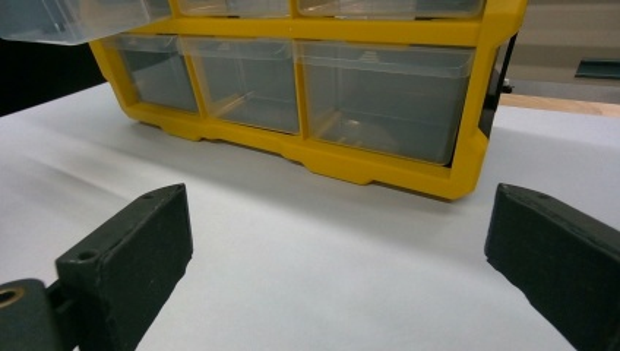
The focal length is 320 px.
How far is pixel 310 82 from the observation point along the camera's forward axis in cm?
24.1

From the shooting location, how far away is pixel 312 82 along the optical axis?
24.0 cm

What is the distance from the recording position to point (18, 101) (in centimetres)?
105.9

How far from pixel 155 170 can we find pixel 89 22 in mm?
128

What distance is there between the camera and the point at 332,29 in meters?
0.204

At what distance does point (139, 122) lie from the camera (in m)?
0.395

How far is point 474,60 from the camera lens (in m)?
0.170

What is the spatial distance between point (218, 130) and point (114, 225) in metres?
0.254

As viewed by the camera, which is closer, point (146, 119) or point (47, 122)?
point (146, 119)

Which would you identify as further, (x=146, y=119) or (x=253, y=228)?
(x=146, y=119)

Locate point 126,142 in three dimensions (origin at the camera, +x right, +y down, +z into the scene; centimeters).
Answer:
(-20.3, -3.6, 35.1)

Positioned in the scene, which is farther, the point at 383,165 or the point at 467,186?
the point at 383,165

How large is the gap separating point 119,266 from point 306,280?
0.438 feet

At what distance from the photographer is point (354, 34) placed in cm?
19.9

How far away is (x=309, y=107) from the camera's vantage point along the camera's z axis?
0.834 feet

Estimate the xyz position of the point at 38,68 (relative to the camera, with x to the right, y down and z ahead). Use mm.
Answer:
(-925, -366, 1079)

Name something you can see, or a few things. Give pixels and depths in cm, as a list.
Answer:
- organiser (410, 164): 22.8 cm

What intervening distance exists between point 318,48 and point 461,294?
6.79 inches
